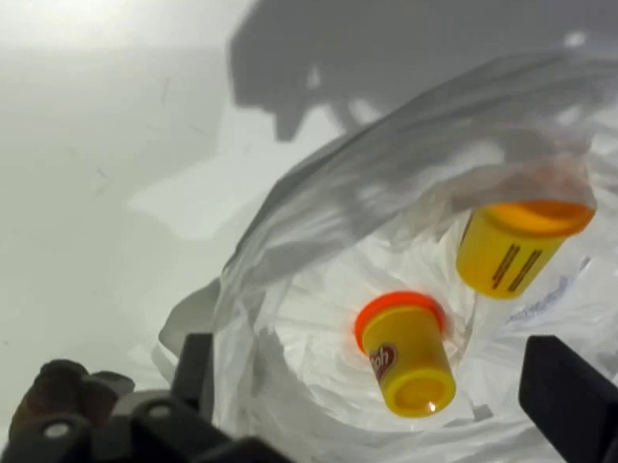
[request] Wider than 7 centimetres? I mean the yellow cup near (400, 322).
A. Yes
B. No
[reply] B.
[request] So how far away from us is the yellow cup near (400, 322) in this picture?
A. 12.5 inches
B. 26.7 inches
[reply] A.
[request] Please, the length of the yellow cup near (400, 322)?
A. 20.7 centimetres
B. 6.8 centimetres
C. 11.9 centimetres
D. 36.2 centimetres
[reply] B.
